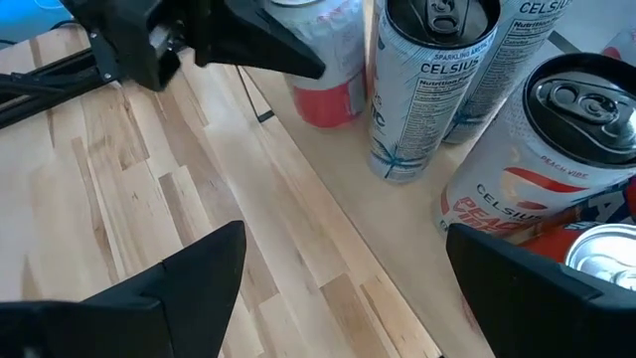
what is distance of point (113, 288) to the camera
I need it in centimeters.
6.3 centimeters
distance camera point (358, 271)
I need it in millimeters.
400 millimeters
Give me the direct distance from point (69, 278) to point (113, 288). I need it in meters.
0.473 meters
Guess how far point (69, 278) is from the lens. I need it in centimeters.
41.7 centimeters
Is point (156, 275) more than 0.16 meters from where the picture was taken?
no
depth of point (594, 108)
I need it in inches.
5.0 inches
